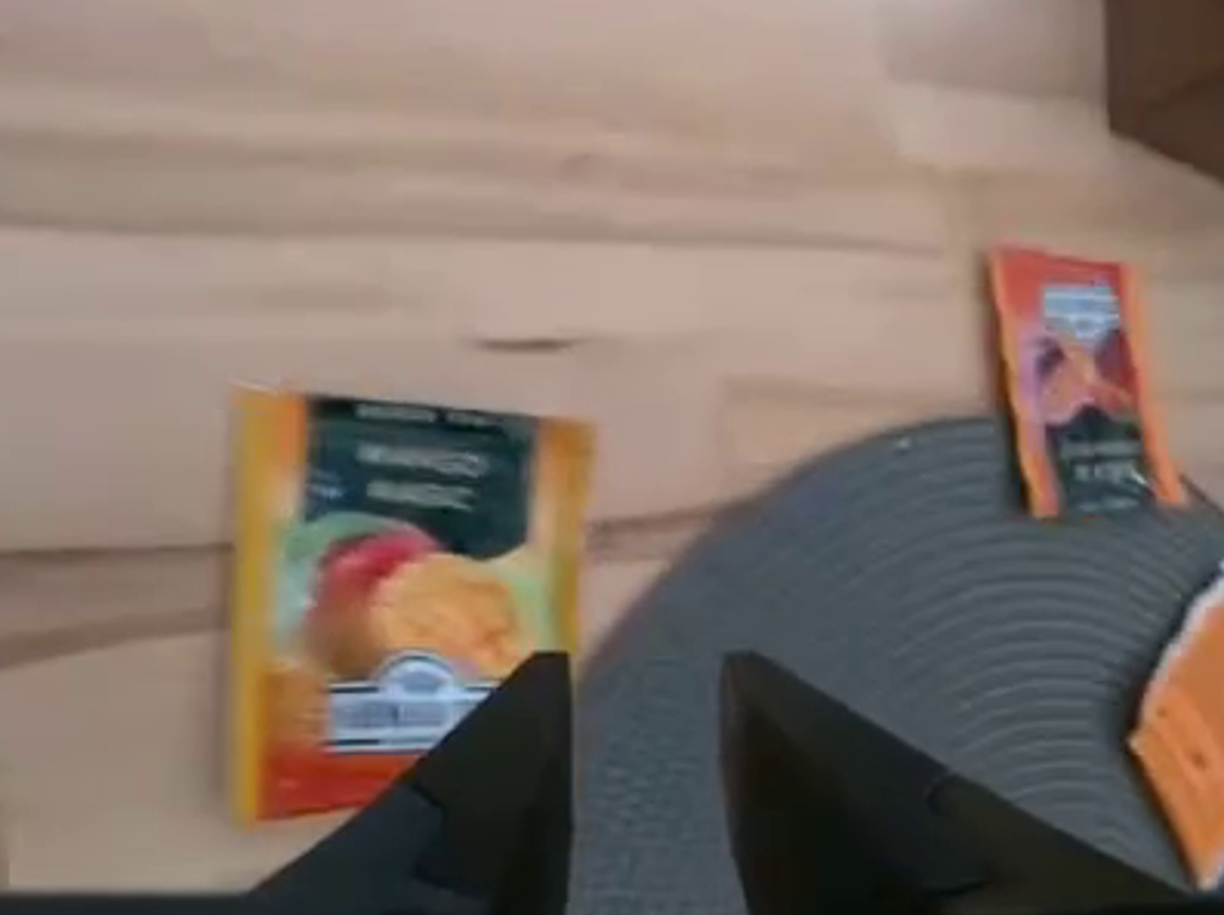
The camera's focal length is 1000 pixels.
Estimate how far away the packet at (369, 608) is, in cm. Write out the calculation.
Actual span ~ 6.6 cm
Edge pixels: (232, 606), (574, 612)
Apparent span = sqrt((574 - 232)**2 + (612 - 606)**2) = 342 px
Distance = focal length * actual span / apparent span = 1000 * 6.6 / 342 = 19.3 cm
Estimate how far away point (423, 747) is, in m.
0.18
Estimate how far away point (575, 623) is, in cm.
20.4
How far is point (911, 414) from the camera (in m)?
0.26
